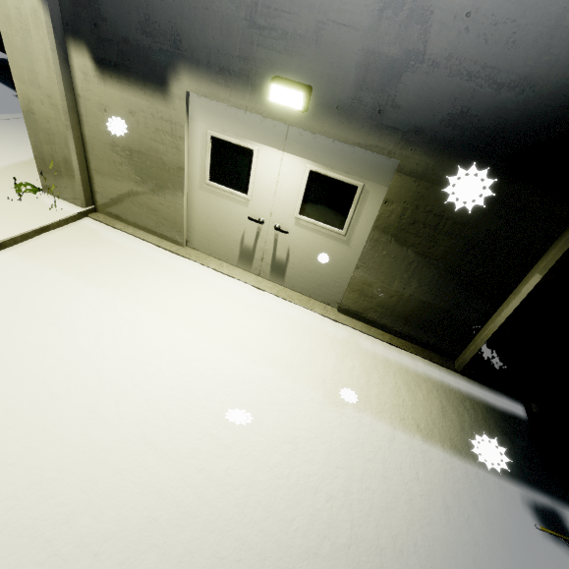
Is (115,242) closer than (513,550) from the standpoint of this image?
No

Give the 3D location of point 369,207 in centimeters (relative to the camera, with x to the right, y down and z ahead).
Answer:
(117, -104, 428)

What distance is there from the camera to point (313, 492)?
119 inches

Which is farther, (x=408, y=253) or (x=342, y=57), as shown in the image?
(x=408, y=253)

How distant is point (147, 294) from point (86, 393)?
1.69m

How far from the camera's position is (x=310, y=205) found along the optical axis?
4.61m

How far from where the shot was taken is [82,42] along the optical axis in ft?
14.9

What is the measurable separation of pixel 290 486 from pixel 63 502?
6.36 feet

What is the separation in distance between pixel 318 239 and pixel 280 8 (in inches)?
107

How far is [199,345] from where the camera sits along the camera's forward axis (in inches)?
164

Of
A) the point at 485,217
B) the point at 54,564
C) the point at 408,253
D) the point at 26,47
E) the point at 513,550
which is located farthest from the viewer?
the point at 26,47

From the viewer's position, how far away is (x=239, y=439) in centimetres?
330

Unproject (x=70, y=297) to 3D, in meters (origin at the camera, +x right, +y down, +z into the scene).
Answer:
(-2.92, 0.18, 4.36)

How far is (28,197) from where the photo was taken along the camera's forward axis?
587 centimetres

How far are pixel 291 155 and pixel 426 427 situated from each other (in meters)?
3.95

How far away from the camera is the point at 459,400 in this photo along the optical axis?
14.2 ft

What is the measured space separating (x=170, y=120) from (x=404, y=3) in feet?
10.6

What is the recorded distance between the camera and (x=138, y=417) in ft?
10.7

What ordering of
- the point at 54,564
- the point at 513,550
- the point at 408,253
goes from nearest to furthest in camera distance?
the point at 54,564, the point at 513,550, the point at 408,253

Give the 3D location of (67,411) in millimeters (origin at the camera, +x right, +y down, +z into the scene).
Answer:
(-2172, 1275, 3177)

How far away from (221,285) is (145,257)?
4.59 feet

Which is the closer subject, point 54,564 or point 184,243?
point 54,564

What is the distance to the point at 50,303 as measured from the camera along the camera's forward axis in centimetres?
422
